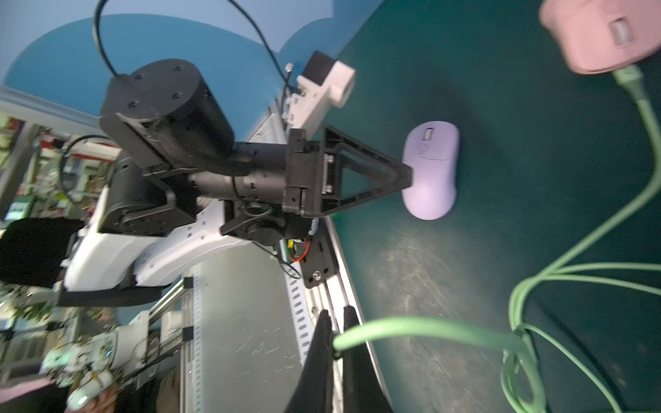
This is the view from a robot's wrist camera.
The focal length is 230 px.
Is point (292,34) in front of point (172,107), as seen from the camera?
No.

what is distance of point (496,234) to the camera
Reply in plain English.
Relative to the camera, point (496,234) sits at a depth of 236 millimeters.

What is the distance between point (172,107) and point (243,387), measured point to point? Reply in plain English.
From point (172,107) to point (243,387) it is 493 millimeters.

